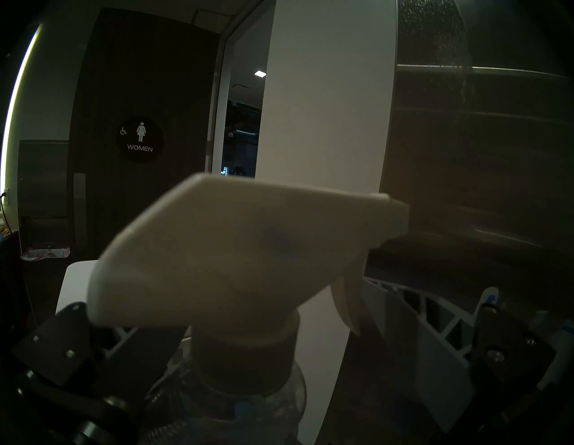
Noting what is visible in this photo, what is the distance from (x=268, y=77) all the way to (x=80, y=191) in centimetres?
146.0

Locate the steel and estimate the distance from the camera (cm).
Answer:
[429, 31], 11.3 cm

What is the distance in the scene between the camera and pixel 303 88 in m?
0.30

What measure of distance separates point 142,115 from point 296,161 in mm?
1478

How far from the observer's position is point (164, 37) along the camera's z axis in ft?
4.01

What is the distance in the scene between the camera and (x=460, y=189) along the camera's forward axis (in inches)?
4.35

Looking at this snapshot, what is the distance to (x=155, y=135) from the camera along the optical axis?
1369mm

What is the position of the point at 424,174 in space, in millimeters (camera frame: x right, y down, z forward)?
(88, -29, 127)

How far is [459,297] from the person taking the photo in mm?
110

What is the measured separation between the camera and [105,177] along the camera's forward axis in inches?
48.65

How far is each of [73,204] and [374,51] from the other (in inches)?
66.72

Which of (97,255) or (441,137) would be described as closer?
(441,137)

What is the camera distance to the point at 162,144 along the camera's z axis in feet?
4.62

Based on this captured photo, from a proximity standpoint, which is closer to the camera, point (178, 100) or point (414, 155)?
point (414, 155)

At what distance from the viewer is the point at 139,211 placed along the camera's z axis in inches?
55.46

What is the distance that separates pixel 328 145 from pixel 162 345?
0.834 feet

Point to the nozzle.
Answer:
[233,248]

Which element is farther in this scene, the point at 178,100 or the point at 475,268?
the point at 178,100

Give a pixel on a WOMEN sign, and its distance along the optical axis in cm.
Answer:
(140,140), 131.4 cm

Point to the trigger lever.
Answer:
[347,304]

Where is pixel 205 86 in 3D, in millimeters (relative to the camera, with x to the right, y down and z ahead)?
(-573, -986, 1500)
